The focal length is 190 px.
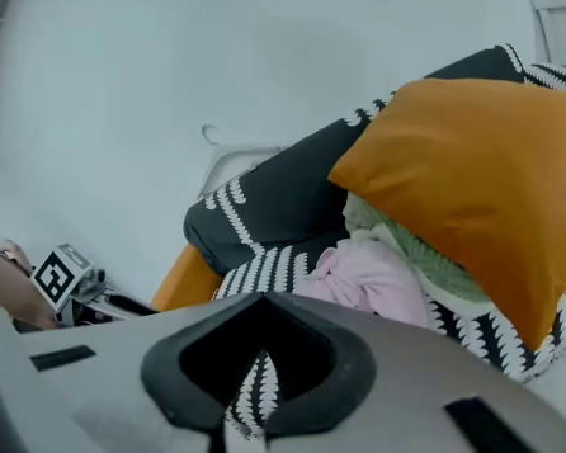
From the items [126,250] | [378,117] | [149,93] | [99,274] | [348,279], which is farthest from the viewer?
[126,250]

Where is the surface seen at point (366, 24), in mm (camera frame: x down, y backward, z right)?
(-589, -367, 271)

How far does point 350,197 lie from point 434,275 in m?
0.28

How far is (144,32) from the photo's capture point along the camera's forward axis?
36.4 cm

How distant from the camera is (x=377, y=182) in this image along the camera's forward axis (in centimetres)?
35.5

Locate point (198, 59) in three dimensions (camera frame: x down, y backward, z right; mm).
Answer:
(-539, -444, -272)

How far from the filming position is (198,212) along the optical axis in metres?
0.73

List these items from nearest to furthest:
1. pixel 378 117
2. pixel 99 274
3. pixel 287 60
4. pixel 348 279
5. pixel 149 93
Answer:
1. pixel 99 274
2. pixel 348 279
3. pixel 378 117
4. pixel 287 60
5. pixel 149 93

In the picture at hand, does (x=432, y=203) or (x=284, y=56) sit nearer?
(x=432, y=203)

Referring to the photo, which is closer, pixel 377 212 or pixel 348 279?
pixel 348 279

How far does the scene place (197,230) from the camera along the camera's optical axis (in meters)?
0.76

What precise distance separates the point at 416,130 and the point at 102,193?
1313 mm

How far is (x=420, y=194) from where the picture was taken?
0.26m

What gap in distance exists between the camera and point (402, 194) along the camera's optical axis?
11.74 inches

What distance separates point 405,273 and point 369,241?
0.10m

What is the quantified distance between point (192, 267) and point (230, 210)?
28.5cm

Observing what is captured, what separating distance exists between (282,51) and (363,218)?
0.55 m

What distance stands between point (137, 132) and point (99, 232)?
31.96 inches

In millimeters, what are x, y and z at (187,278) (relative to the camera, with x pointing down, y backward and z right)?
(211, -696, -365)

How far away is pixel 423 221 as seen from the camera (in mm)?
270

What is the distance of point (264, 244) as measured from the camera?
2.439 feet

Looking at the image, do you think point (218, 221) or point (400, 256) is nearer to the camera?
point (400, 256)

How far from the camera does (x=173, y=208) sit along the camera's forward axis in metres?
0.78
